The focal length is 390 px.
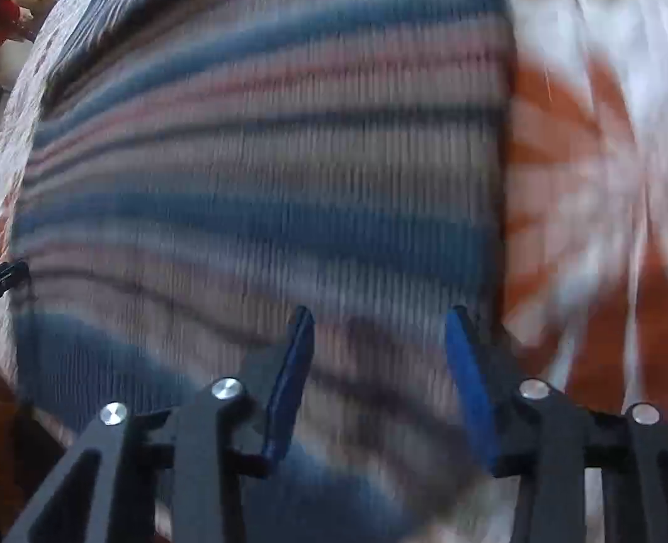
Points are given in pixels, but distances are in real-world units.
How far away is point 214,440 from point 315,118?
143mm

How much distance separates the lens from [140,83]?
0.833 feet

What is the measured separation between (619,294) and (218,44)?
0.852 ft

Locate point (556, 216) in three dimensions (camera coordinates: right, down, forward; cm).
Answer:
(8.2, -1.9, 12.5)

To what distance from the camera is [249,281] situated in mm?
180

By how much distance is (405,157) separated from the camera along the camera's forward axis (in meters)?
0.144

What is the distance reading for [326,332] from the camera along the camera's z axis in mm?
160

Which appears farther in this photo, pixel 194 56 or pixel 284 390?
pixel 194 56

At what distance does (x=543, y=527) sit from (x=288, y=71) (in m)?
0.204

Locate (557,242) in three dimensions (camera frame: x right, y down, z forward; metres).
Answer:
(0.082, -0.009, 0.125)

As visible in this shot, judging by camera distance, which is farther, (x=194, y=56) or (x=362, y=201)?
(x=194, y=56)

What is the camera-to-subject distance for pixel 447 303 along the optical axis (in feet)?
0.447

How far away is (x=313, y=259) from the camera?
163 millimetres

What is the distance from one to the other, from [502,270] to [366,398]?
0.242 feet

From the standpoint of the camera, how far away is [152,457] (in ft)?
0.242

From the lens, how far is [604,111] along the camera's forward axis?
0.115 metres

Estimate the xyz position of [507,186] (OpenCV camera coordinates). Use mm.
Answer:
(66, -32, 133)

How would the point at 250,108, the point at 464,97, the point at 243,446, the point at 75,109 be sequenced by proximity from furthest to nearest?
the point at 75,109 → the point at 250,108 → the point at 464,97 → the point at 243,446

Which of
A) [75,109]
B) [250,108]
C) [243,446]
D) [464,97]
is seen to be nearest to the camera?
[243,446]

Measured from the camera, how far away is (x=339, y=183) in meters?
0.158

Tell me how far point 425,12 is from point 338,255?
0.117m

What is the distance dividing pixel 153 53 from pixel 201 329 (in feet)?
0.738

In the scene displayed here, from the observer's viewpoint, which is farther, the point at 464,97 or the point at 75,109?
the point at 75,109
